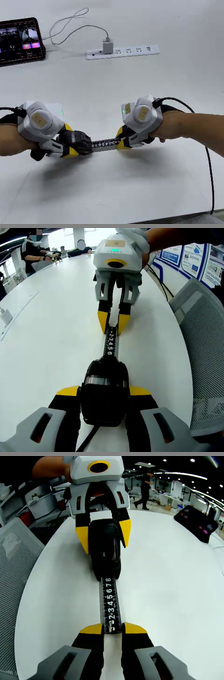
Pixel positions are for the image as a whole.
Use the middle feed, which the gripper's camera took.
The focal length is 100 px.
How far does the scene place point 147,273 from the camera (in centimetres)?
51.9

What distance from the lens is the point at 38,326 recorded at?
221 mm

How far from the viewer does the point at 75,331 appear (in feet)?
0.711

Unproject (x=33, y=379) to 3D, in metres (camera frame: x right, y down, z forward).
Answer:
(-0.160, 0.081, 0.142)

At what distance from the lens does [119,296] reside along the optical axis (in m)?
0.309

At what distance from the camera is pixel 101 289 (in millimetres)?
175

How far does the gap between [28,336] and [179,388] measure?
15.46 inches

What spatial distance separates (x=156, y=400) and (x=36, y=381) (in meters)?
0.234

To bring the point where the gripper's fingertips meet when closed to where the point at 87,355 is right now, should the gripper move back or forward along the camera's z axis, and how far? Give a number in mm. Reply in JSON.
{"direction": "forward", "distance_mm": 72}

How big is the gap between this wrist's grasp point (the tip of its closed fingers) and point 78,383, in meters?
0.070

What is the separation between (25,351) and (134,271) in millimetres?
296

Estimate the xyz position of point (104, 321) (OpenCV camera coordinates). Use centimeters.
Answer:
(-1.5, -3.7, 19.7)

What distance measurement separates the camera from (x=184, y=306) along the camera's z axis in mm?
265

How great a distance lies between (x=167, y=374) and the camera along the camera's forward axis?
6.80 inches

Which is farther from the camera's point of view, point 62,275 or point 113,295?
point 62,275

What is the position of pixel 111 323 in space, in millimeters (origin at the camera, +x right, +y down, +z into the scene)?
(-2, -40, 236)

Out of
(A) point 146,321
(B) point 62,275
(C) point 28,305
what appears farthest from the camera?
(B) point 62,275

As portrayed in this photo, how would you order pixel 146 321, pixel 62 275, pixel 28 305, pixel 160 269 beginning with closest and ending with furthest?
pixel 146 321 < pixel 28 305 < pixel 62 275 < pixel 160 269

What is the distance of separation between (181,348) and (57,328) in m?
0.320

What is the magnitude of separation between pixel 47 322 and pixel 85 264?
2.311ft

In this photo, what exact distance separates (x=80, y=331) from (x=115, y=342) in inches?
3.35

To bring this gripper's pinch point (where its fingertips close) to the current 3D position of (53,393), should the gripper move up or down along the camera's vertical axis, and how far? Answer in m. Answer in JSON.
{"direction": "down", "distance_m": 0.036}

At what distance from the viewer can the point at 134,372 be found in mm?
173

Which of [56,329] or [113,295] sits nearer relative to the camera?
[56,329]

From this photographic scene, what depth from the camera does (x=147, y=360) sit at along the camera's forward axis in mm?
188

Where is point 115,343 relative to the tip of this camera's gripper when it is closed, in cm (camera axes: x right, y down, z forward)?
(1.0, -5.4, 8.3)
